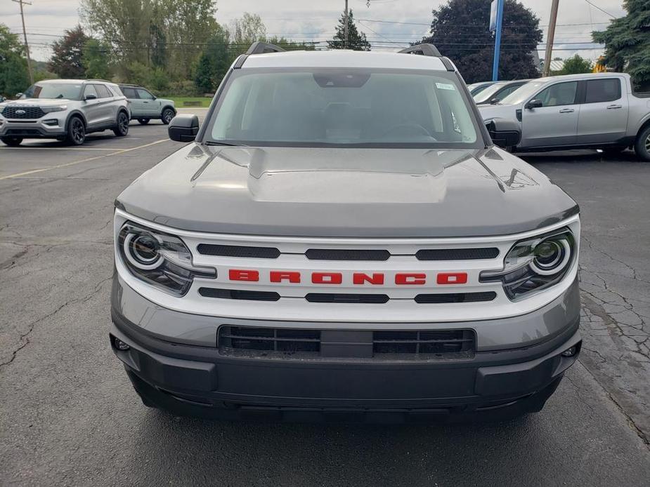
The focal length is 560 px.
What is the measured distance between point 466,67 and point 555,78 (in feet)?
152

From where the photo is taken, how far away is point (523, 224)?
196 cm

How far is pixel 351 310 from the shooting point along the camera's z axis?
6.31 feet

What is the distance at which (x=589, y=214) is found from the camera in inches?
288

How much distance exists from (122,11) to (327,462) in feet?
262

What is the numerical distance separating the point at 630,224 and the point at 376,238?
6046 millimetres

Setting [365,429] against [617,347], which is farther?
[617,347]

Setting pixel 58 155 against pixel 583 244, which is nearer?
pixel 583 244

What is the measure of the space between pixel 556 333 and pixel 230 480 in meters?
1.42

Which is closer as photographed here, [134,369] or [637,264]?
[134,369]

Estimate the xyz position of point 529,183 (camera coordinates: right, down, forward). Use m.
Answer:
(0.85, -0.25, 2.33)

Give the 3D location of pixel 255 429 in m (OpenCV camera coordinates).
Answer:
(-0.33, 0.88, 2.65)

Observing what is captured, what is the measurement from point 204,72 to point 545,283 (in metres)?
75.8

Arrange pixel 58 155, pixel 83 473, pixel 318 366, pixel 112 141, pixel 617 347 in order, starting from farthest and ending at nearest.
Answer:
pixel 112 141, pixel 58 155, pixel 617 347, pixel 83 473, pixel 318 366

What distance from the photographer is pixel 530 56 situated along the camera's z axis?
55.2 m

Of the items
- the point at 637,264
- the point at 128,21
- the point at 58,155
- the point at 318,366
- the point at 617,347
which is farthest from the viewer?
the point at 128,21

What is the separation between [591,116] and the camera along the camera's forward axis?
446 inches

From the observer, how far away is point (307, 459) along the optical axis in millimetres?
2438

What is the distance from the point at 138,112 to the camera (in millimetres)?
24062

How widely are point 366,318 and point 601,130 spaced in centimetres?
1133

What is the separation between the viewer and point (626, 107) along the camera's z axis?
37.2 feet

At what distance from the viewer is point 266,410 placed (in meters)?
2.05

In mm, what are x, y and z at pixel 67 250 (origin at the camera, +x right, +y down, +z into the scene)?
(-2616, 68, 5660)
